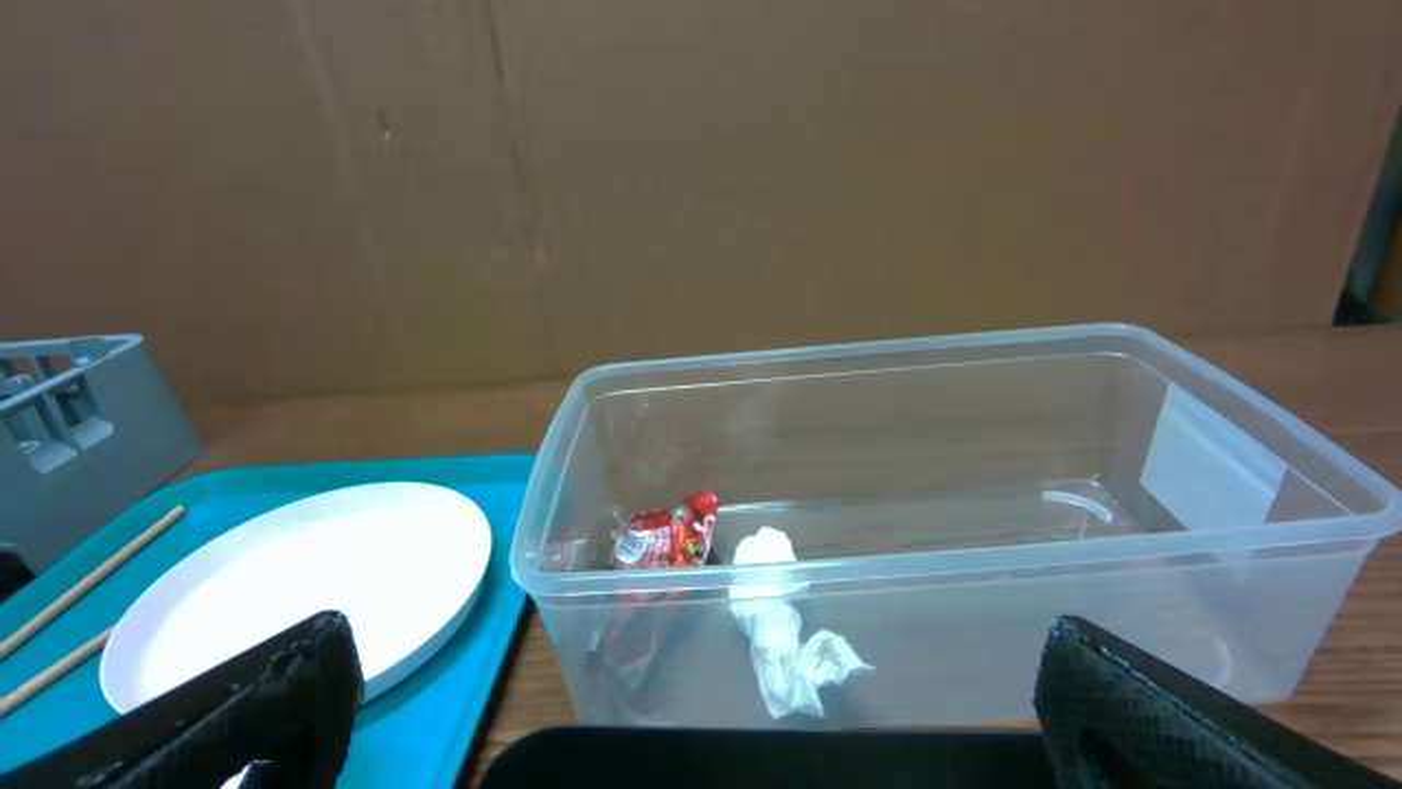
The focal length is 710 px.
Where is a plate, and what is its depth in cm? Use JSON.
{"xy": [373, 551], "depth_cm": 42.4}
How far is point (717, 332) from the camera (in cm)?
62.9
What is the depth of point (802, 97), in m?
0.541
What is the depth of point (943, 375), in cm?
40.7
